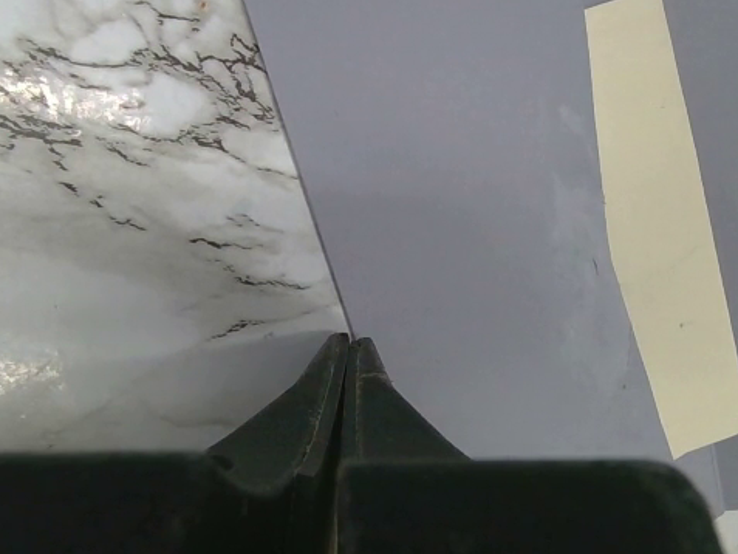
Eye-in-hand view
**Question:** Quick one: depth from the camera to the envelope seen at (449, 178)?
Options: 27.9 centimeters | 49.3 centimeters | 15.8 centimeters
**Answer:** 15.8 centimeters

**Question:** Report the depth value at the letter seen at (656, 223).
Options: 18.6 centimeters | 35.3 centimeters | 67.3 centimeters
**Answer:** 18.6 centimeters

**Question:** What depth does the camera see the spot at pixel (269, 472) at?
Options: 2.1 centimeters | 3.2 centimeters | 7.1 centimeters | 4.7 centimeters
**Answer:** 7.1 centimeters

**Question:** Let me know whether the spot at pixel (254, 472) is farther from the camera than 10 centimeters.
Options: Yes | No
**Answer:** No

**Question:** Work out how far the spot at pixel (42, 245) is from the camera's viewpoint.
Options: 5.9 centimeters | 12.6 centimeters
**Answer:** 12.6 centimeters

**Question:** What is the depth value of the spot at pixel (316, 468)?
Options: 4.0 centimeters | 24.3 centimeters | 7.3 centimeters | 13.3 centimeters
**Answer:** 7.3 centimeters

